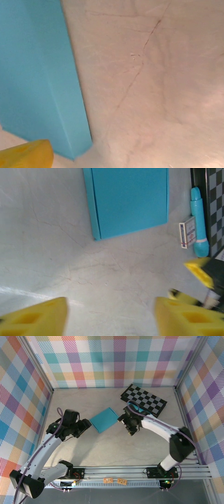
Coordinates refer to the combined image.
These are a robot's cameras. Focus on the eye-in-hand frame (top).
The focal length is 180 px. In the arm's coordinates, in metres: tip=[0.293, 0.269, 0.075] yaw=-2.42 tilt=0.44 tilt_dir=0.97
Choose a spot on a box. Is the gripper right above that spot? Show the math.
Box: pixel (35, 60)
Going straight down, the gripper lands at: (174, 85)
Gap right in the image ~ -0.109 m
Gap up in the image ~ 0.015 m
Image right, in the arm's axes = (cos(yaw), sin(yaw)) = (cos(-2.42), sin(-2.42)) = (-0.751, -0.661)
Image up, in the arm's axes = (-sin(yaw), cos(yaw)) = (0.661, -0.751)
Move = gap right * image right + gap up * image up = -0.109 * (-0.751, -0.661) + 0.015 * (0.661, -0.751) = (0.092, 0.061) m
Goal = tip + move = (0.293, 0.269) + (0.092, 0.061) = (0.385, 0.330) m
Length of the move = sqrt(0.092**2 + 0.061**2) = 0.110 m
Lined up (within 0.02 m)? 0.110 >= 0.02, so no
